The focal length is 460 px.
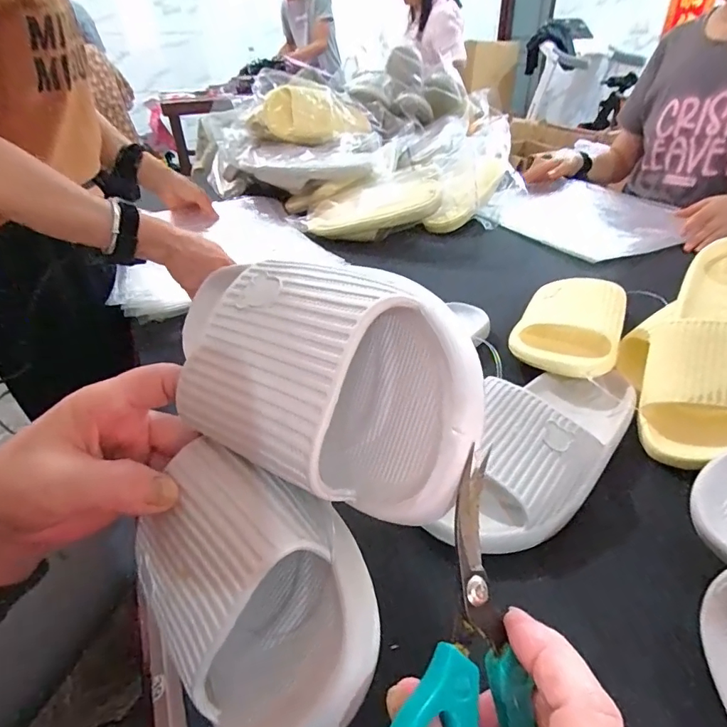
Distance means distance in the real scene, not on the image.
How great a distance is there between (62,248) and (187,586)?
1.790ft

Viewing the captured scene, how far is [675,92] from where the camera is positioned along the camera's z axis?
1017 millimetres

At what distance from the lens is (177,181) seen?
86.4cm

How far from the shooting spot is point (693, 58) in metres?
0.986

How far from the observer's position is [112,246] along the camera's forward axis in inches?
21.08

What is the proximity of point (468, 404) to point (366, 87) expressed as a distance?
115.2 centimetres

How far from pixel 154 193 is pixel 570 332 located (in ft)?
2.581

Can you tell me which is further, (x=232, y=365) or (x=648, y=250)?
(x=648, y=250)

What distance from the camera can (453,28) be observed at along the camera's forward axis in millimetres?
2157

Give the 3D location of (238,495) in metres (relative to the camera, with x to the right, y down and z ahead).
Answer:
(-0.059, 0.062, 0.216)

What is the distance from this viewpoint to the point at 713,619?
259 mm

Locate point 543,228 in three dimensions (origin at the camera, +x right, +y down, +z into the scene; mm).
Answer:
(393, -294, 1007)

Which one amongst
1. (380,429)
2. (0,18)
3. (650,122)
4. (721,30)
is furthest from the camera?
(650,122)

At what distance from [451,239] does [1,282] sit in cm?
70.6

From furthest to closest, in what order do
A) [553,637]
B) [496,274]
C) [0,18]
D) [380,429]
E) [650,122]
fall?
[650,122] → [496,274] → [0,18] → [380,429] → [553,637]

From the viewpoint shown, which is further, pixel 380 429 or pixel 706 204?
pixel 706 204

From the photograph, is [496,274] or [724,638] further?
[496,274]

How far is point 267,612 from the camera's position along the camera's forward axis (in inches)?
8.94

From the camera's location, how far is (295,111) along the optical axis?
0.896 m

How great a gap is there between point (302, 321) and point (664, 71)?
1258 mm

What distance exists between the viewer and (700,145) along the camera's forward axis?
3.211ft

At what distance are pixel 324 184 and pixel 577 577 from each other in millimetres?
808

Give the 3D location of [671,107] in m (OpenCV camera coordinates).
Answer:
(0.675, -0.561, 1.010)
